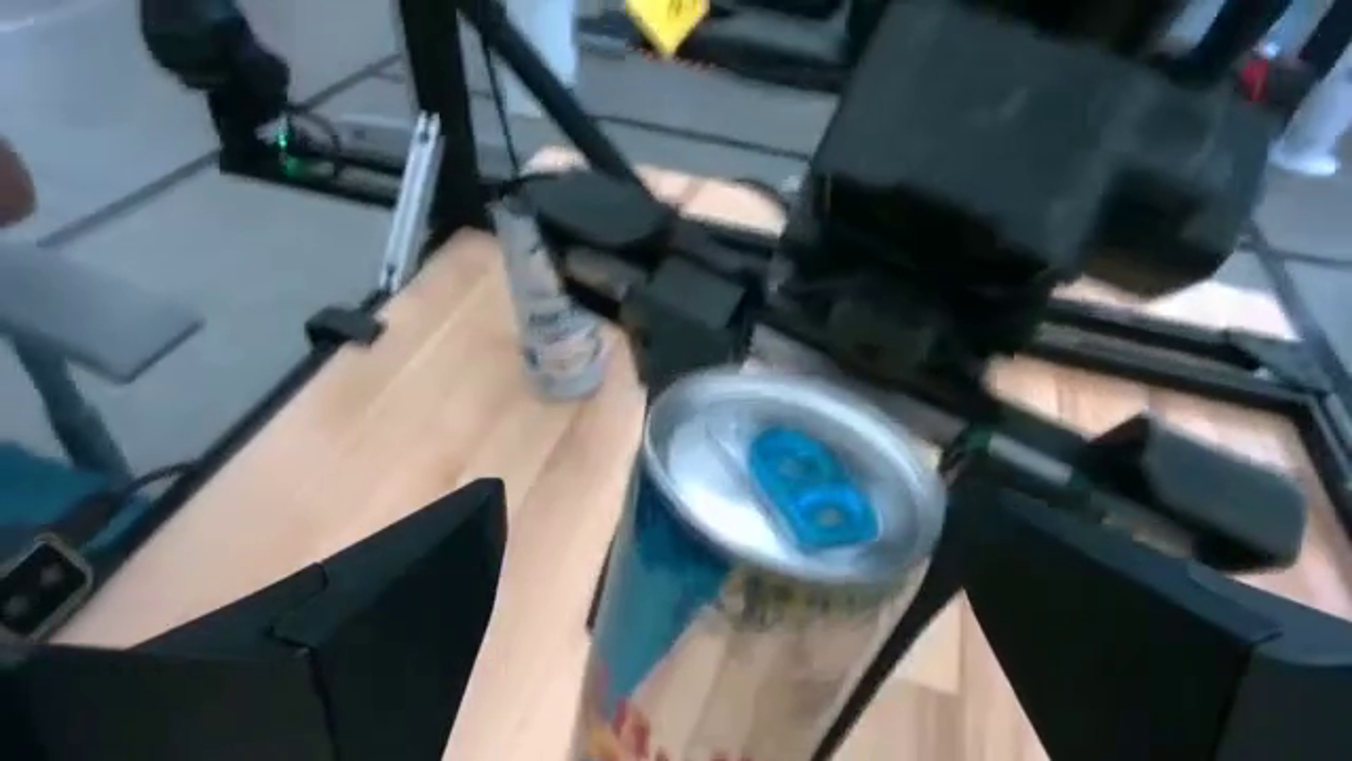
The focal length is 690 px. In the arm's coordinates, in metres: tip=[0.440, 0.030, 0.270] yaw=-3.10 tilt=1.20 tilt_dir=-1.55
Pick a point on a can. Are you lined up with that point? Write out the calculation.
Can: pixel (782, 521)
Going straight down, the gripper lands at: (737, 499)
Gap right in the image ≈ 0.006 m
Gap up in the image ≈ -0.007 m
Image right, in the arm's axes = (cos(yaw), sin(yaw)) = (cos(-3.10), sin(-3.10)) = (-0.999, -0.042)
Image up, in the arm's axes = (-sin(yaw), cos(yaw)) = (0.042, -0.999)
Move = gap right * image right + gap up * image up = 0.006 * (-0.999, -0.042) + (-0.007) * (0.042, -0.999) = (-0.006, 0.007) m
Goal = tip + move = (0.440, 0.030) + (-0.006, 0.007) = (0.434, 0.037) m
Length of the move = sqrt((-0.006)^2 + 0.007^2) = 0.009 m
Lined up (within 0.02 m)? 0.009 < 0.02, so yes
